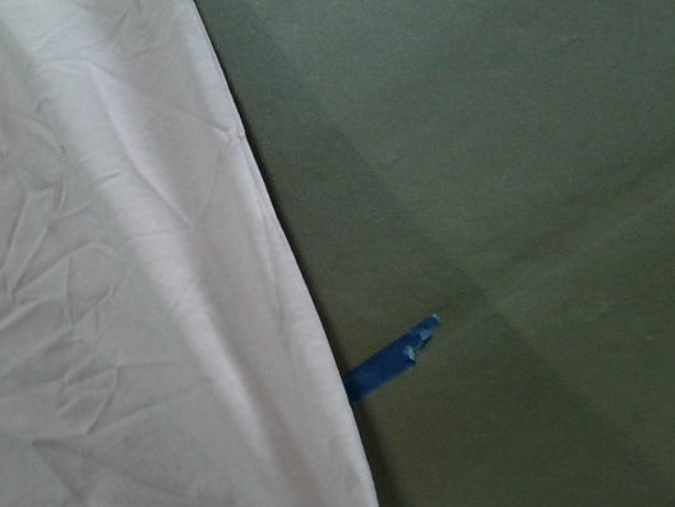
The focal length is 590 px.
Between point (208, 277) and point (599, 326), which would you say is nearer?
point (599, 326)

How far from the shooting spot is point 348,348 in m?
0.206

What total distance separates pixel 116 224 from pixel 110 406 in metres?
0.070

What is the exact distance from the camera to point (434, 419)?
0.197 meters

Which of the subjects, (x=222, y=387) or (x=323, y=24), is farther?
(x=323, y=24)

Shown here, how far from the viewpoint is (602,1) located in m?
0.202

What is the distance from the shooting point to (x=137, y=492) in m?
0.213

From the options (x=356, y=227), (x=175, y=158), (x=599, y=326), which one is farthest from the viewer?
(x=175, y=158)

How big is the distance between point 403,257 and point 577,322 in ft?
0.196

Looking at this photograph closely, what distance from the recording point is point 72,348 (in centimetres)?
23.2

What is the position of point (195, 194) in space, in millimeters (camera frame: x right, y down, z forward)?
(-54, -22, 226)

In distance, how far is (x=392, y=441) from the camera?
0.652ft

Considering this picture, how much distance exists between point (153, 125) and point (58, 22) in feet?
0.230

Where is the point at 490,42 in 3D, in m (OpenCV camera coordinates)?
(0.054, -0.074, 0.209)

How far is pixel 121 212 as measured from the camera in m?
0.228

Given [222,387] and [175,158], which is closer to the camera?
[222,387]

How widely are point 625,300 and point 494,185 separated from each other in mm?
55

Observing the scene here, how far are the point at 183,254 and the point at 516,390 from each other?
127 millimetres

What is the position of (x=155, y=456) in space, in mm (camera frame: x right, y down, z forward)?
(-67, 75, 214)

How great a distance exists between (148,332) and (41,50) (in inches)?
5.28

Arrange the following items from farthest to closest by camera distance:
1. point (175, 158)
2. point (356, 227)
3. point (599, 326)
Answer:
1. point (175, 158)
2. point (356, 227)
3. point (599, 326)

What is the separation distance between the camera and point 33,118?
25.0cm

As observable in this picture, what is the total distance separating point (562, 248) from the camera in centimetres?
19.5
